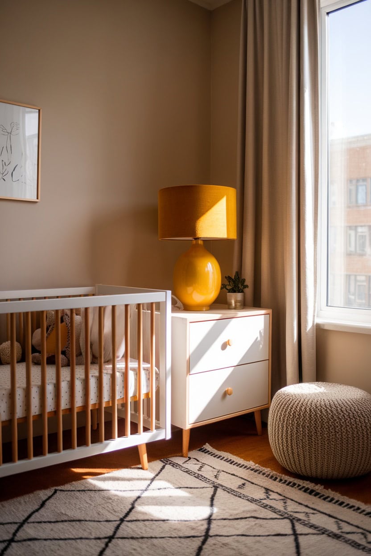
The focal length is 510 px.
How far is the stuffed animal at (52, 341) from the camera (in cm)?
229.1
